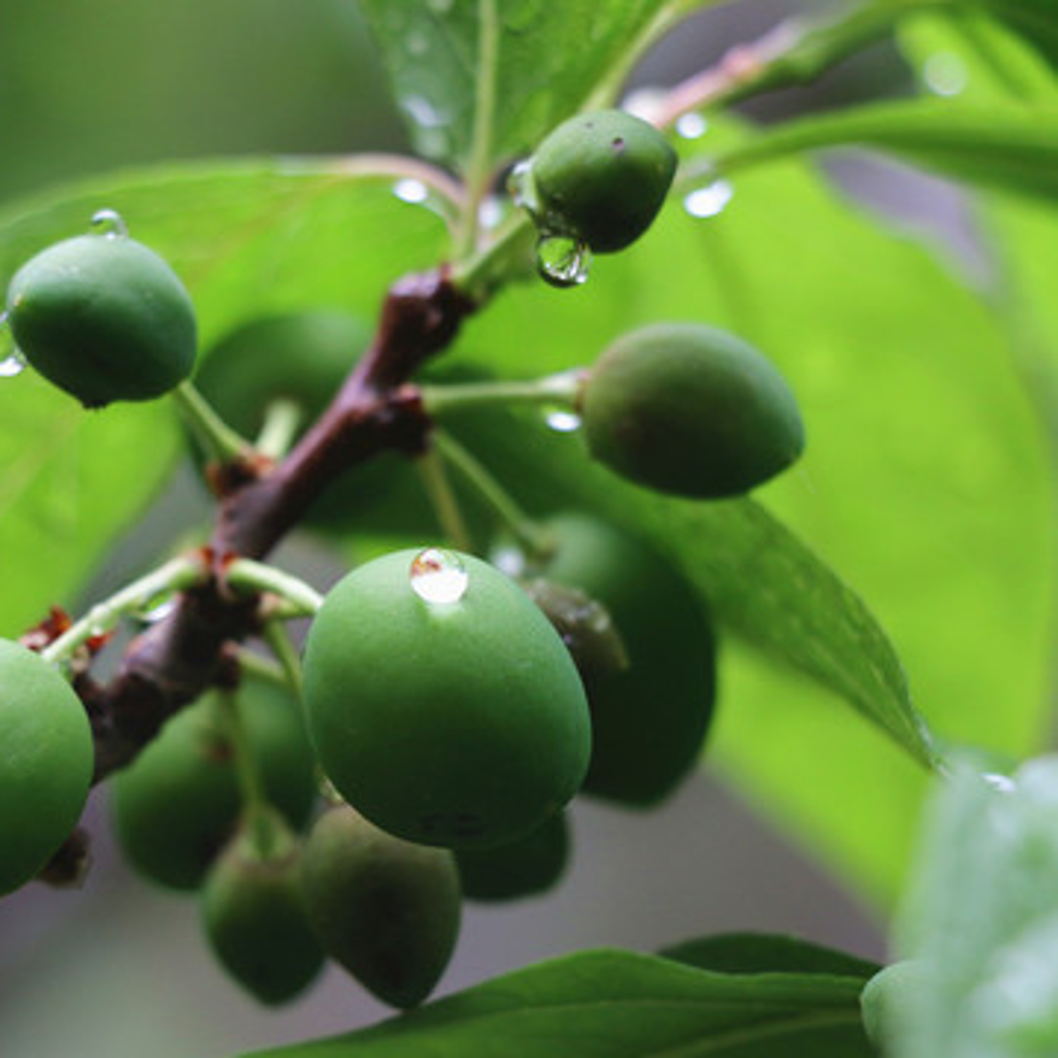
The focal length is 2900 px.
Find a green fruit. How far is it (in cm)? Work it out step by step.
Pixel: (445, 703)
Opposite edges: (339, 583), (545, 818)
Apparent size = √((545 − 339)² + (818 − 583)²) = 313 px
Physical size ≈ 1.2 cm
Depth = focal length × physical size ÷ apparent size = 2900 × 1.2 ÷ 313 = 11.1 cm
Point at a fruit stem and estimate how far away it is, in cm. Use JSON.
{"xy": [124, 603], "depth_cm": 12.4}
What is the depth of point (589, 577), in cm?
13.5
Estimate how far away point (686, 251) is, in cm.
16.5
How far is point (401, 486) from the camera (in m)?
0.152
